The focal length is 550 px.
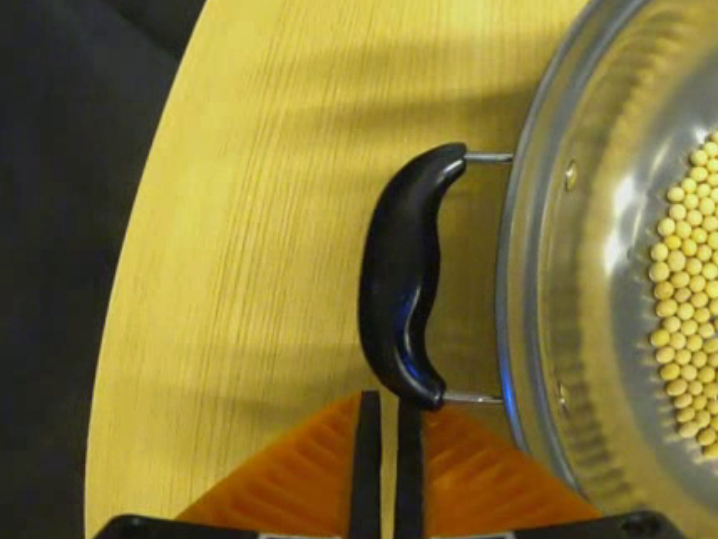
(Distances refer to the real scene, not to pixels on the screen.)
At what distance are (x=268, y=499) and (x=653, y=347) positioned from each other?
13.9 centimetres

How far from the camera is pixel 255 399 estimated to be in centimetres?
22.3

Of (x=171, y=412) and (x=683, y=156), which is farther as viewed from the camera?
(x=171, y=412)

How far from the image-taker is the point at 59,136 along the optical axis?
1.624 feet

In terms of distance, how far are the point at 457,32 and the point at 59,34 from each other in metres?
0.503

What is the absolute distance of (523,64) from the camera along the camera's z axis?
0.709 feet

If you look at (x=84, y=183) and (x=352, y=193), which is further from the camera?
(x=84, y=183)

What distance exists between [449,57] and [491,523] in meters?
0.220

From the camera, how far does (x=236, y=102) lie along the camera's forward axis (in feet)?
0.876

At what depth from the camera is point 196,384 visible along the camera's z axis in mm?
235

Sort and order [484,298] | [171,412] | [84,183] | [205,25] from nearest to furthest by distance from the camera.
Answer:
[484,298], [171,412], [205,25], [84,183]

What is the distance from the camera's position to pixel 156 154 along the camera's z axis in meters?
0.279

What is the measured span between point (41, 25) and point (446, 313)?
0.566 meters

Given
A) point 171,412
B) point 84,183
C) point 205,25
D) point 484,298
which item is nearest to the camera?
point 484,298

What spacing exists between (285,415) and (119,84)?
1.777 feet

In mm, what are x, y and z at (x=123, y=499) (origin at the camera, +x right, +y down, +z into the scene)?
(-119, 141, 235)

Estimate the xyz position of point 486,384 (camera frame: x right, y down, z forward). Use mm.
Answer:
(47, 51, 197)

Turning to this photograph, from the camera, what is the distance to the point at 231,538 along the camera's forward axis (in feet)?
0.258

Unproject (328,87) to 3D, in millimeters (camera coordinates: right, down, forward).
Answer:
(-16, -100, 248)

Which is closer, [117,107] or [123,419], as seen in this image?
[123,419]

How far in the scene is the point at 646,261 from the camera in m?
0.173

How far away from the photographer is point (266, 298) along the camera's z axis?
23.3 centimetres

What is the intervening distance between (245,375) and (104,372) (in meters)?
0.088
